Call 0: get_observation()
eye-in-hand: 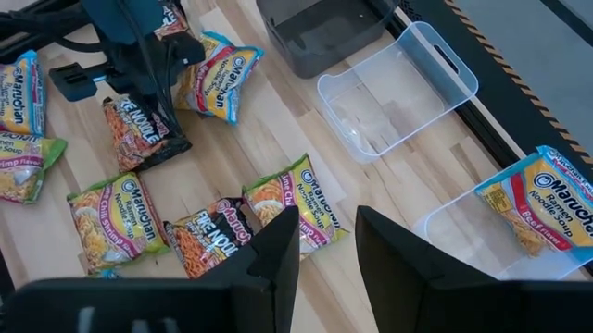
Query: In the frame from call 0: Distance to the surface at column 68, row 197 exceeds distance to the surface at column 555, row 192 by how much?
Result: ~8.1 cm.
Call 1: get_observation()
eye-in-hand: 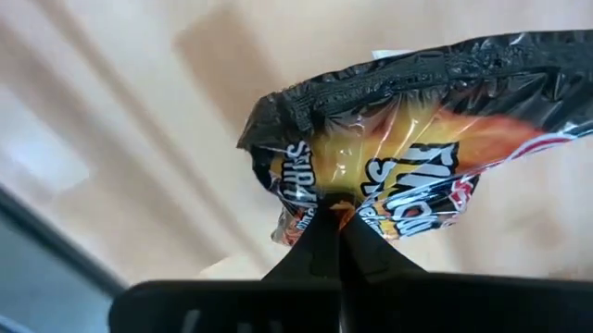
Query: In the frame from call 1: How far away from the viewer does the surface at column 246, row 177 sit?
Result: ~18.8 cm.
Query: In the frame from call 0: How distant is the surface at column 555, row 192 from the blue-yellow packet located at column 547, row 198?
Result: ~1.1 cm.
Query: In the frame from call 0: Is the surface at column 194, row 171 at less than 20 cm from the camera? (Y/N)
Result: N.
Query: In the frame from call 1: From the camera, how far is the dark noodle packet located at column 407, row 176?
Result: ~9.6 cm.
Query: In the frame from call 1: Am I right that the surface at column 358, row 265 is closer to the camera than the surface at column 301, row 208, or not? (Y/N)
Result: Y.
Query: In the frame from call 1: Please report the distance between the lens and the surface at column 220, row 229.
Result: ~20.5 cm.
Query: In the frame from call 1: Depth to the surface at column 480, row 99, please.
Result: ~9.0 cm.
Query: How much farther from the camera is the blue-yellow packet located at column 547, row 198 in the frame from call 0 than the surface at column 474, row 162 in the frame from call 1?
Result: 27.6 cm.
